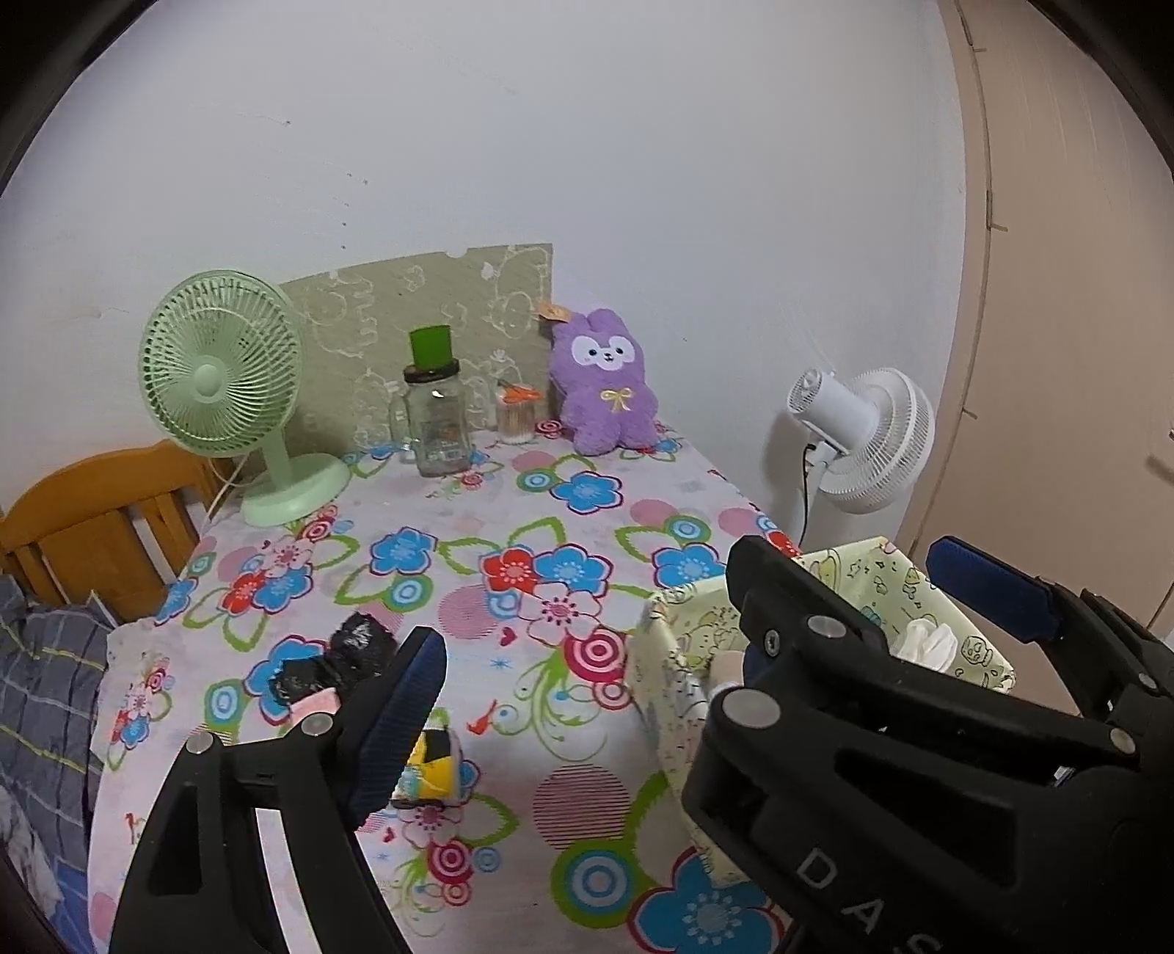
The purple plush toy at <596, 362> is approximately 12 centimetres in width.
The white floor fan at <870, 425> appears at a camera distance of 67 centimetres.
